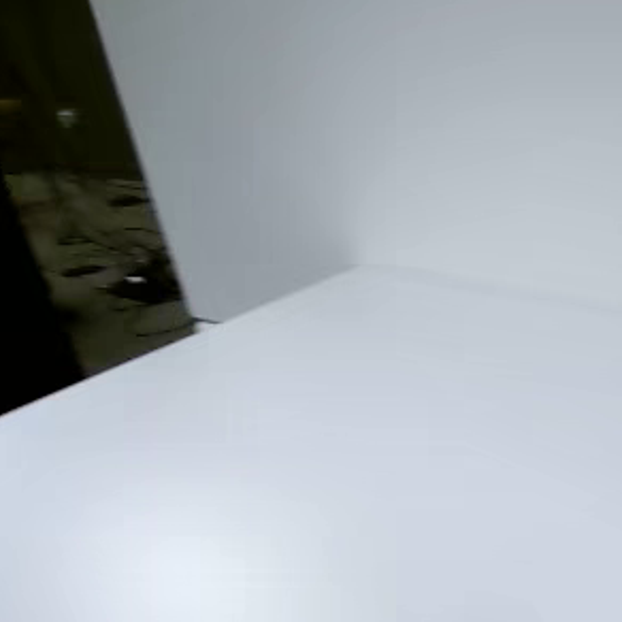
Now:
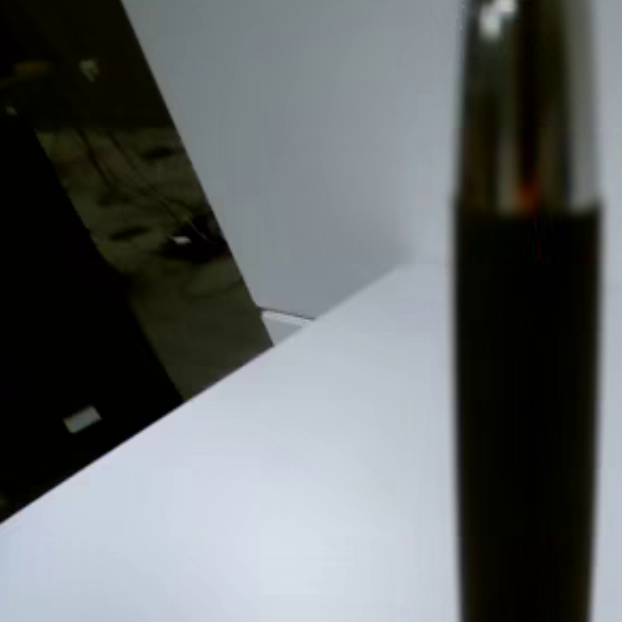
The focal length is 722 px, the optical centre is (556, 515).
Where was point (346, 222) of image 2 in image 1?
[289, 230]
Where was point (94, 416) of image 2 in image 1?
hidden
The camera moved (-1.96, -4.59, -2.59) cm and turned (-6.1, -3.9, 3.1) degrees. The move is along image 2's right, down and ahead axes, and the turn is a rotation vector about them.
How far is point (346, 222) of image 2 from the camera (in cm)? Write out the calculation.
In image 1: (289, 230)
Lens distortion: small
Without the rotation = (289, 230) rotated by (6.1, 3.9, -3.1) degrees = (315, 159)
Parallax in y = 159 - 222 = -63 px
Pixels from centre = 159 - 515 = -356 px
Depth = (focal length * move down - pixels from centre * move ahead) / parallax = (722 * (-4.59) - (-356) * (-2.59)) / (-63) = (-3313.98 - 922.04) / (-63) = -4236.02 / (-63) = 67.2 cm
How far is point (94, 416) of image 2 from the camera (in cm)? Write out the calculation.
In image 1: hidden, so can't triangulate
Depth by eye: about 171.4 cm
